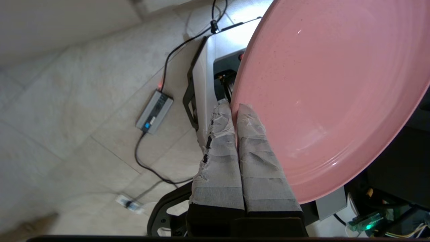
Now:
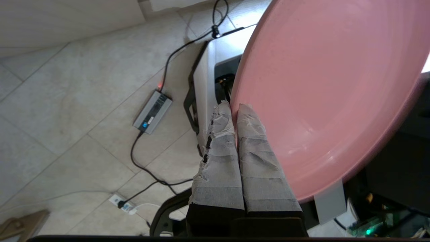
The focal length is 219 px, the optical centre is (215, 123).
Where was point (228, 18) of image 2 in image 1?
[226, 14]
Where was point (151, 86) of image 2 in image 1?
[152, 87]
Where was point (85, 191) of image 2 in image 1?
[92, 192]
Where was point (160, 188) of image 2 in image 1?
[165, 187]
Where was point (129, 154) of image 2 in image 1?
[133, 155]
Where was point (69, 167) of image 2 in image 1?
[75, 170]
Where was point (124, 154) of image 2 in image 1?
[128, 155]
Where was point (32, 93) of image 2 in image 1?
[34, 99]
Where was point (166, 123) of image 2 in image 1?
[168, 122]
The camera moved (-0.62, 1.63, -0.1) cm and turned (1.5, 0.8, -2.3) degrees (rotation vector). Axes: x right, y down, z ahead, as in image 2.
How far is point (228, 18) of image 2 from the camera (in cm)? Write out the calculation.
In image 1: (226, 14)
Lens distortion: small
With the camera's turn undone = (226, 14) rotated by (-1.5, -0.8, 2.3) degrees = (227, 22)
Disparity in y = 22 − 18 = 4 px, too small to triangulate
Estimated depth ≈ 105.5 cm
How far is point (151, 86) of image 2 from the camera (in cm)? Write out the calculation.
In image 1: (152, 87)
Lens distortion: small
With the camera's turn undone = (152, 87) rotated by (-1.5, -0.8, 2.3) degrees = (150, 90)
Disparity in y = 90 − 86 = 4 px, too small to triangulate
Estimated depth ≈ 107.0 cm
